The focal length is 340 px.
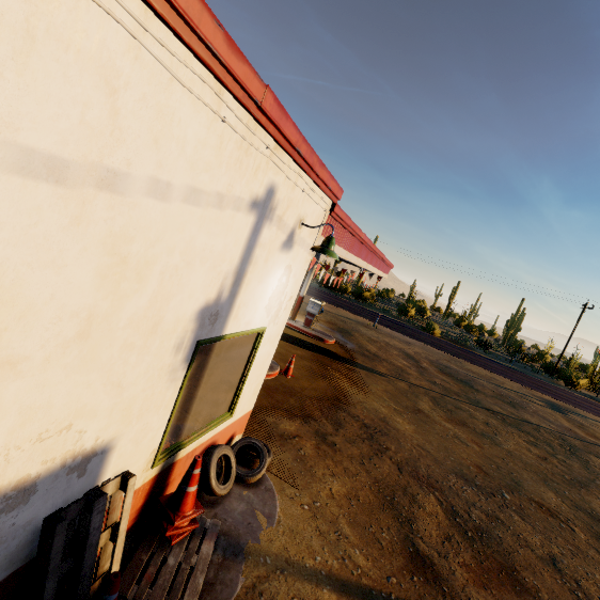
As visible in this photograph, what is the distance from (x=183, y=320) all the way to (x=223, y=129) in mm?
1776

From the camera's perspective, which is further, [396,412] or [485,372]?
[485,372]

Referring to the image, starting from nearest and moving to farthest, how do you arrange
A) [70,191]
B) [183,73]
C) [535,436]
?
[70,191]
[183,73]
[535,436]

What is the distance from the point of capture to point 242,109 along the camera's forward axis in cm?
284

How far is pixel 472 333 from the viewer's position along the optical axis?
52.3m

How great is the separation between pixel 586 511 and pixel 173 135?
1286 centimetres

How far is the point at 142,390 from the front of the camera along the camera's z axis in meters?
3.21

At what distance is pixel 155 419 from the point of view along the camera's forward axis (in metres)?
3.61

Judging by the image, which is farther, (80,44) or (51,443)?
(51,443)

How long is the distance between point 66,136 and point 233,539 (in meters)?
4.94

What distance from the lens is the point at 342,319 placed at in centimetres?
2358

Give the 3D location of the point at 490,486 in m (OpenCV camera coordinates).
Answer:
(4.79, 4.66, 8.79)

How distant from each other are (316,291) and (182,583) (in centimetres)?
2980

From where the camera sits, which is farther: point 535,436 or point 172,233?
point 535,436

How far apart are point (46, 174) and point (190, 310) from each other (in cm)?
181

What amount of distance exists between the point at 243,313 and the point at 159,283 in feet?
5.69

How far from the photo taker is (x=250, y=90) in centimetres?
270

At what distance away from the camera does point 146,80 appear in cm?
199

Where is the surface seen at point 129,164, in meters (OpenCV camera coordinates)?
(-1.08, -0.86, 2.13)

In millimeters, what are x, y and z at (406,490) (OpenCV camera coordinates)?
(2193, 3917, 7234)

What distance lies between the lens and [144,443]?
3.62 m

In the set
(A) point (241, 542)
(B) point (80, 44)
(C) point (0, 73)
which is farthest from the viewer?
(A) point (241, 542)

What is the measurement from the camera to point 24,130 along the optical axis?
1.57 m
